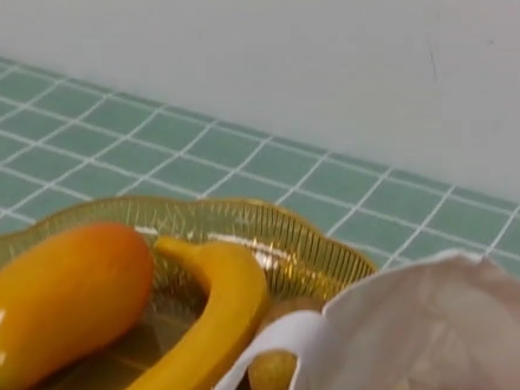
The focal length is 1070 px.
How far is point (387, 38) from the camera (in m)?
0.714
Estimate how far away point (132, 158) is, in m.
0.766
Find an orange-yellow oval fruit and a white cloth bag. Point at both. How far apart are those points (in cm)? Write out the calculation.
Orange-yellow oval fruit: pixel (58, 305), depth ≈ 53.6 cm
White cloth bag: pixel (441, 331), depth ≈ 49.2 cm
Offset in the image plane ≈ 18.8 cm
Depth offset = 53.6 - 49.2 = 4.4 cm
Total distance = √(offset in the image plane² + depth offset²) = √(18.8² + 4.4²) = 19.3 cm
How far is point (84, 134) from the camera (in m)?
0.796
